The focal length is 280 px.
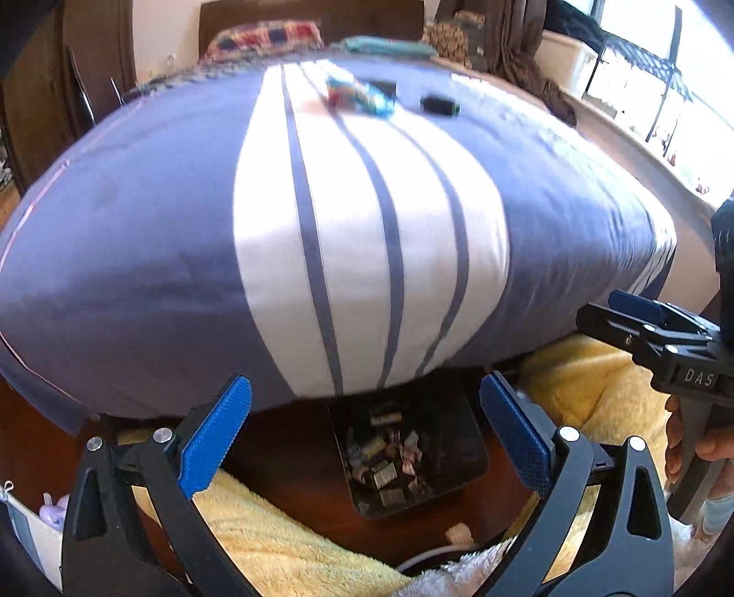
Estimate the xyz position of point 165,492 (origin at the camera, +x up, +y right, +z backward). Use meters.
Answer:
(-0.044, -0.046, -0.040)

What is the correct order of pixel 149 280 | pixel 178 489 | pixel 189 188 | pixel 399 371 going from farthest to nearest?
pixel 399 371 > pixel 189 188 > pixel 149 280 > pixel 178 489

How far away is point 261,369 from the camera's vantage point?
218mm

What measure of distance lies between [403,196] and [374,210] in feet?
0.078

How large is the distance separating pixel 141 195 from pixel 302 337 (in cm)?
18.6

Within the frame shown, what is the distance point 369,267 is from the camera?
0.602ft

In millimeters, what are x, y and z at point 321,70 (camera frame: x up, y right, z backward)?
(562, -114, -534)

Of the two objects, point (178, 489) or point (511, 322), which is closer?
point (178, 489)

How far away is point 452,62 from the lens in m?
1.185

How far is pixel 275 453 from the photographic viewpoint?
1.570 ft

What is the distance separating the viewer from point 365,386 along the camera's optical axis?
0.318 metres

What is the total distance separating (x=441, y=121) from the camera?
0.284 meters

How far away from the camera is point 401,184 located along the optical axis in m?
0.187

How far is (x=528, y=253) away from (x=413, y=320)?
0.381ft

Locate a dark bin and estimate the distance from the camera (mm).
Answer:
(408,464), 488 mm

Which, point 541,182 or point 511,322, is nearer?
point 541,182

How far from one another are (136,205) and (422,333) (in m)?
0.271

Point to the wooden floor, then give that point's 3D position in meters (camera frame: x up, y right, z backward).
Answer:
[285,455], at (-0.313, -0.163, -0.478)

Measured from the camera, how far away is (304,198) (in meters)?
0.172

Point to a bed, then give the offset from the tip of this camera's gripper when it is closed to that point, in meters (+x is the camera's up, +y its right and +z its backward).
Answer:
(367, 239), offset (0.071, 0.000, -0.048)
